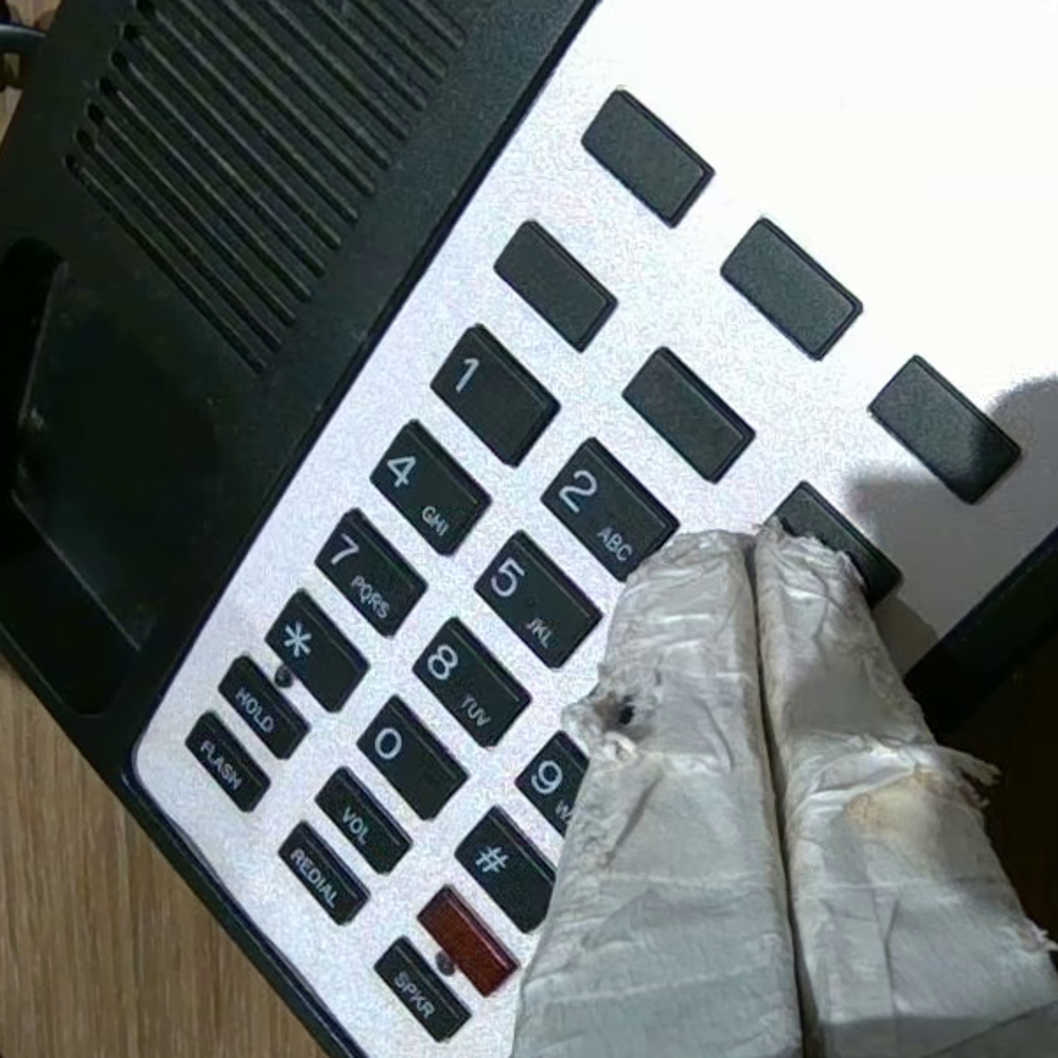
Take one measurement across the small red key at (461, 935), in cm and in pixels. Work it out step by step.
Real size ≈ 1.6 cm
Endpoints: (430, 902), (504, 982)
Size in pixels = √((504 - 430)² + (982 - 902)²) = 109 px
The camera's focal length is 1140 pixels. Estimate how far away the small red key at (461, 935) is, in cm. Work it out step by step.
Depth = focal length · real size / size in pixels = 1140 · 1.6 / 109 = 16.7 cm
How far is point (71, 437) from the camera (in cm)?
19.3
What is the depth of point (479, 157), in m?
0.138
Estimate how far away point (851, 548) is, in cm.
12.7
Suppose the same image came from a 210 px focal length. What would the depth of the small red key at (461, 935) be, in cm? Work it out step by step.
Depth = focal length · real size / size in pixels = 210 · 1.6 / 109 = 3.1 cm
